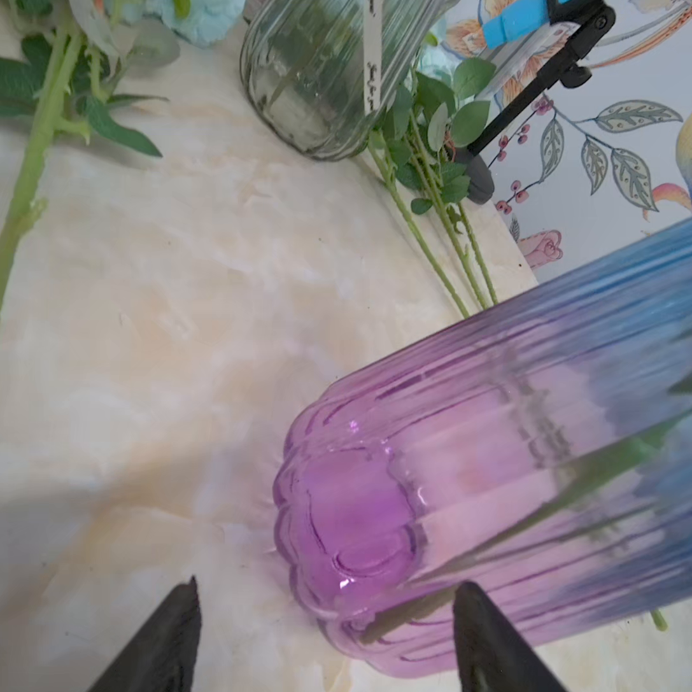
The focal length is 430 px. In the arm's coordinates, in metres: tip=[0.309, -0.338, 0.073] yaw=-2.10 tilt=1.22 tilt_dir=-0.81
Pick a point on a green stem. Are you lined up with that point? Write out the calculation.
Green stem: at (69, 42)
Going straight down, the gripper lands at: (211, 640)
Gap right in the picture ≈ -0.109 m
Gap up in the picture ≈ 0.183 m
Picture right, in the arm's axes = (cos(yaw), sin(yaw)) = (cos(-2.10), sin(-2.10)) = (-0.505, -0.863)
Picture up, in the arm's axes = (-sin(yaw), cos(yaw)) = (0.863, -0.505)
Move = gap right × picture right + gap up × picture up = -0.109 × (-0.505, -0.863) + 0.183 × (0.863, -0.505) = (0.213, 0.002) m
Target = tip + move = (0.309, -0.338) + (0.213, 0.002) = (0.522, -0.336) m
Length of the move = √(0.213² + 0.002²) = 0.213 m
Lined up (within 0.02 m)? 0.213 ≥ 0.02, so no
